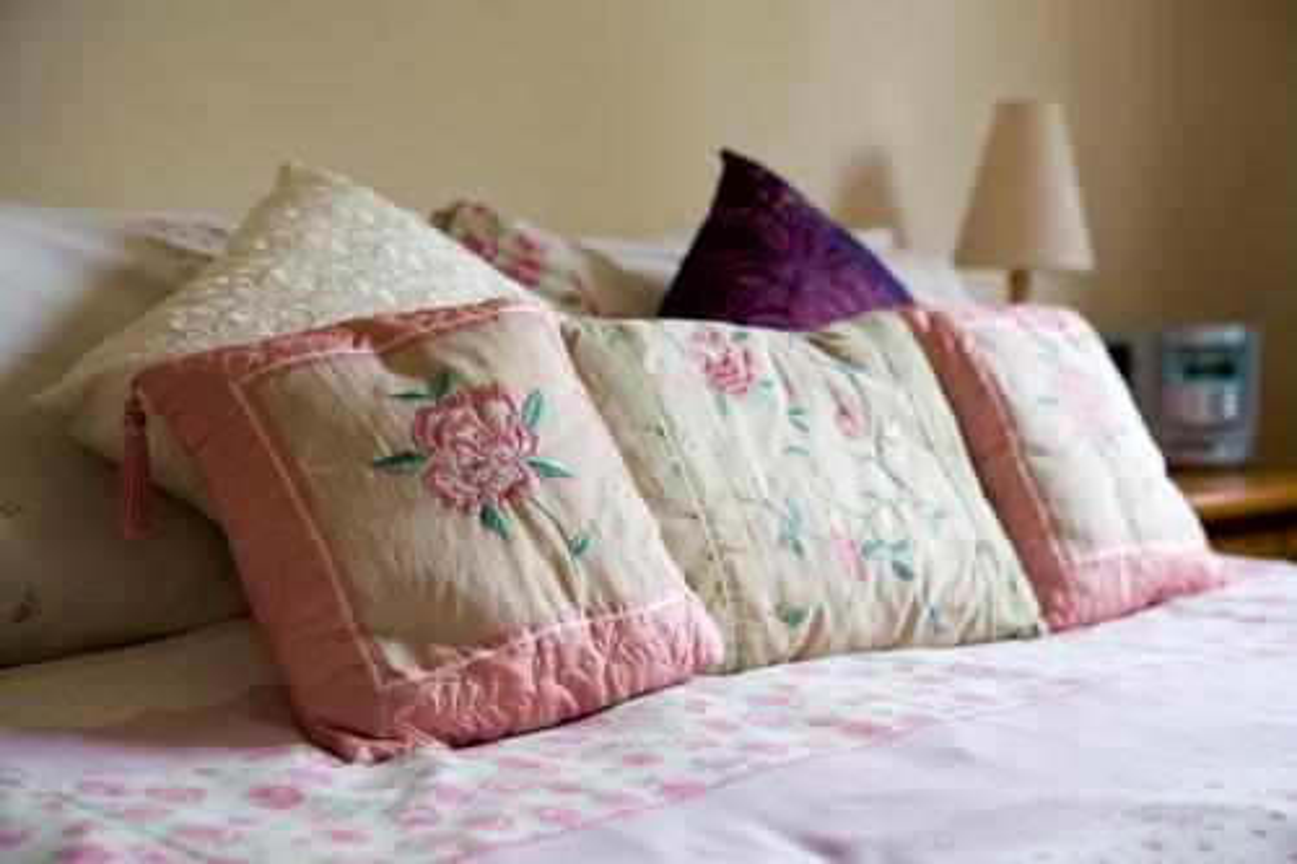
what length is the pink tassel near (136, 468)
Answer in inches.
Looks like 4.7 inches.

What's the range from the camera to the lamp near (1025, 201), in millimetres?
I'd say 3752 millimetres.

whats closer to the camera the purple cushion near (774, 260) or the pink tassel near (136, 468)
The pink tassel, it seems.

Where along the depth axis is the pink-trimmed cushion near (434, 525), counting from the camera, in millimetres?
Maybe 2038 millimetres.

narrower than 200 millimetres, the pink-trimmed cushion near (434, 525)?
No

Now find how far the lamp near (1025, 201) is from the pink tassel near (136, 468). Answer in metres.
Close to 1.950 metres.

